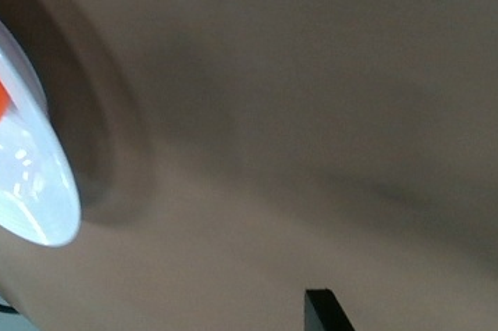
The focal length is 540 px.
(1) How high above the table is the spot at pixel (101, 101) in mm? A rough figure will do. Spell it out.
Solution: Zero millimetres
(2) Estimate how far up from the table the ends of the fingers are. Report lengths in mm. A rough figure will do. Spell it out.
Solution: Sixty-nine millimetres
